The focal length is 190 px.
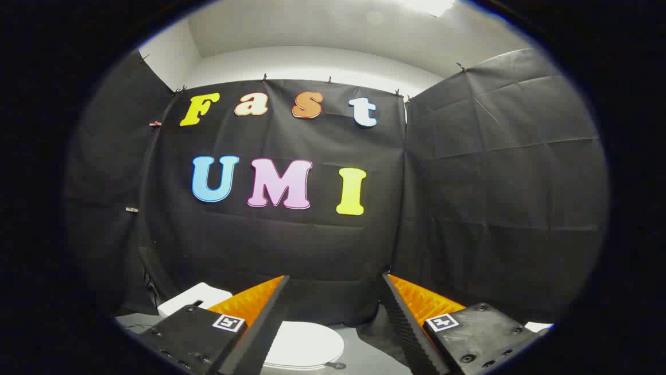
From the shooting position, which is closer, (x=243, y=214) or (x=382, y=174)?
(x=243, y=214)

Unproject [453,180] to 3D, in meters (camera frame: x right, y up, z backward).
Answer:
(0.609, 0.050, -0.797)

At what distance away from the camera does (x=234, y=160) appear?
0.988 metres

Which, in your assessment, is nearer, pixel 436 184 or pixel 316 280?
pixel 436 184

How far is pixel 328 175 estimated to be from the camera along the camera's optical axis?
108.5 cm

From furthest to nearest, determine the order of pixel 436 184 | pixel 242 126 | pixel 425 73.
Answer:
pixel 425 73
pixel 242 126
pixel 436 184

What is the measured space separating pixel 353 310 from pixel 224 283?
36.41 inches

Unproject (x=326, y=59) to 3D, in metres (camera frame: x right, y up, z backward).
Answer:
(-0.072, 1.268, -1.212)

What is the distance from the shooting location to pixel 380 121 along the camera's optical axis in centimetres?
118.6

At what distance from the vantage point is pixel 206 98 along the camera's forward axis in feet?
3.169

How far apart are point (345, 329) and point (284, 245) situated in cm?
95.6

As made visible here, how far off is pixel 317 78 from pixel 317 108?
0.362m

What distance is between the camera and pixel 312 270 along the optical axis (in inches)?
40.12

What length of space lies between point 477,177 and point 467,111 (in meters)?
0.416

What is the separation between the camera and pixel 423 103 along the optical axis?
1018 millimetres

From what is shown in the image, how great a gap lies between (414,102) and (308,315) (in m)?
1.894

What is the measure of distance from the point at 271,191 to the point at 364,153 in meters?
0.625

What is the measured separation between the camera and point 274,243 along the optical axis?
0.995 metres

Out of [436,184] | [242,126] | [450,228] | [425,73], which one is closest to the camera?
[450,228]

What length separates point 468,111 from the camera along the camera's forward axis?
0.689 m

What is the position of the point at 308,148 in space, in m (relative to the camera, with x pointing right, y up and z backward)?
(-0.146, 0.265, -1.077)

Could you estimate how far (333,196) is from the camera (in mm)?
1078

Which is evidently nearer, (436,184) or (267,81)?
(436,184)
